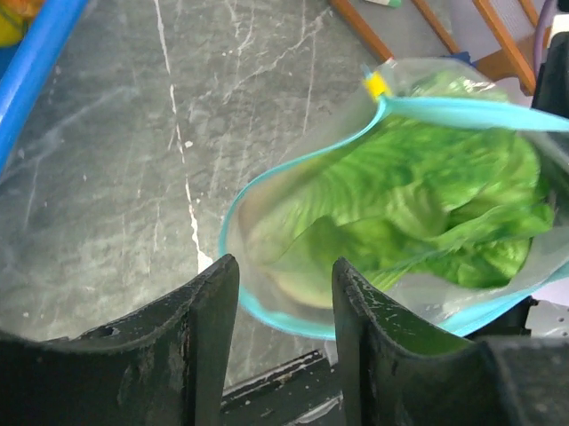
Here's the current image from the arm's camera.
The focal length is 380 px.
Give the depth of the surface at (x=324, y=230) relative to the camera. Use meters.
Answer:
Roughly 0.174 m.
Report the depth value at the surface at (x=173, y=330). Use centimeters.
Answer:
Roughly 7.8 cm from the viewpoint.
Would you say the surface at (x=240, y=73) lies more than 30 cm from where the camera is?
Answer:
Yes.
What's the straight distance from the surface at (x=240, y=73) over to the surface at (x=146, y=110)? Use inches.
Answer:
I'd say 4.9 in.
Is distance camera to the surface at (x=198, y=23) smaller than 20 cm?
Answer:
No.
